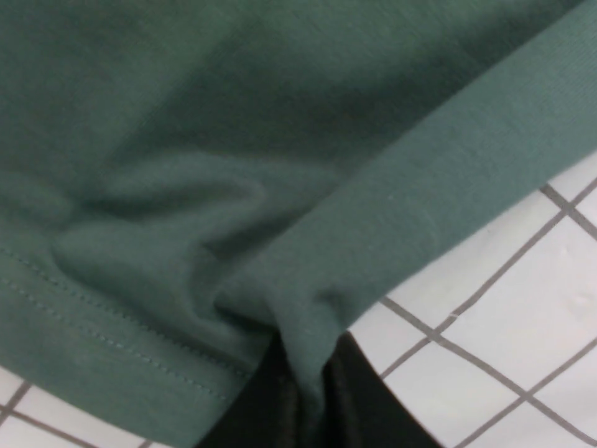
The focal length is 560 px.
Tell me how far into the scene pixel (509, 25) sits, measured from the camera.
12.4cm from the camera.
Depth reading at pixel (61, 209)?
I'd say 13.4cm.
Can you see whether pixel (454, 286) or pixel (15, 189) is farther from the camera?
That's pixel (454, 286).
